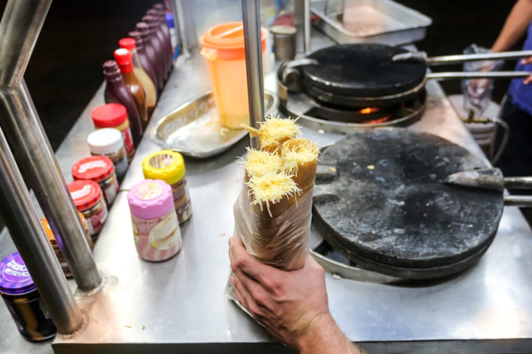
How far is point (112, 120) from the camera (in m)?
1.22
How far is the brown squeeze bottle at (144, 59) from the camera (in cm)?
156.8
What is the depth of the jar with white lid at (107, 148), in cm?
114.3
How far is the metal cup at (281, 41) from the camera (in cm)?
181.1
